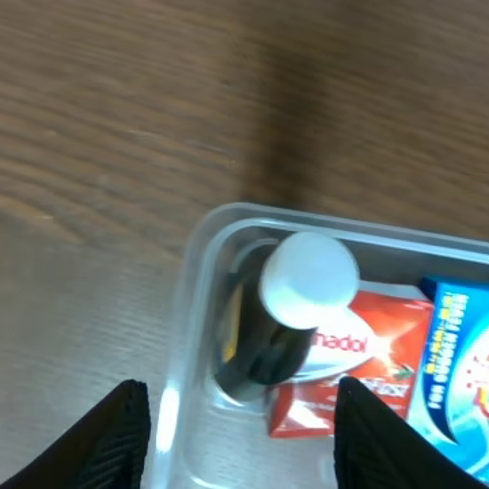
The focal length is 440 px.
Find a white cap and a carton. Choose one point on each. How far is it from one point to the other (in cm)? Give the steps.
White cap: pixel (310, 279), depth ~ 14.4 cm
Carton: pixel (488, 317), depth ~ 22.1 cm
Offset in the image plane ~ 10.7 cm
Depth offset = 22.1 - 14.4 = 7.7 cm
Distance = sqrt(offset in the image plane**2 + depth offset**2) = sqrt(10.7**2 + 7.7**2) = 13.2 cm
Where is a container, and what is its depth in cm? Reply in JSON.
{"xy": [216, 450], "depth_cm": 26.3}
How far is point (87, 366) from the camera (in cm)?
25.9
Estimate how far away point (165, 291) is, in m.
0.255
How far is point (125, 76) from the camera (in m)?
0.246
